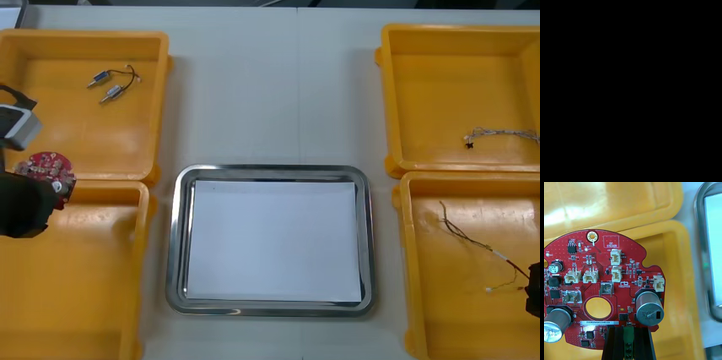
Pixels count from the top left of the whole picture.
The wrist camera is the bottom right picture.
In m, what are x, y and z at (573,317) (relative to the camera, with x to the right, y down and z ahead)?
(-0.045, 0.035, 0.109)

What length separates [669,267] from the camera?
0.867 ft

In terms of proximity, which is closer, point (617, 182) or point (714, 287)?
point (617, 182)

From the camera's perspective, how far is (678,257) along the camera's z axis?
0.676 feet

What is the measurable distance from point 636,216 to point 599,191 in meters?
0.098

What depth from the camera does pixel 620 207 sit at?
0.788 ft

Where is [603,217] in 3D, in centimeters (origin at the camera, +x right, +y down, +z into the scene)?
(-5.1, -9.1, 24.3)

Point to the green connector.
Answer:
(628, 339)

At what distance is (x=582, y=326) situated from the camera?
0.366ft

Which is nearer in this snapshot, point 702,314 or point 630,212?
point 630,212

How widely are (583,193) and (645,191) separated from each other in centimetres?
10.2

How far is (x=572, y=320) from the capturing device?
0.360 ft

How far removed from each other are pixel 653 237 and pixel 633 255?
17.0cm

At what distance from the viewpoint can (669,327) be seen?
310mm

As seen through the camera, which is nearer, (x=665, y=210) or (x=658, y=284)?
(x=658, y=284)

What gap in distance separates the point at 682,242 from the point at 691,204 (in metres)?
0.096

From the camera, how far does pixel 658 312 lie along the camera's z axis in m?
0.093

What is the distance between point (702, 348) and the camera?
0.249 meters

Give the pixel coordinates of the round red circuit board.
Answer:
[599, 292]
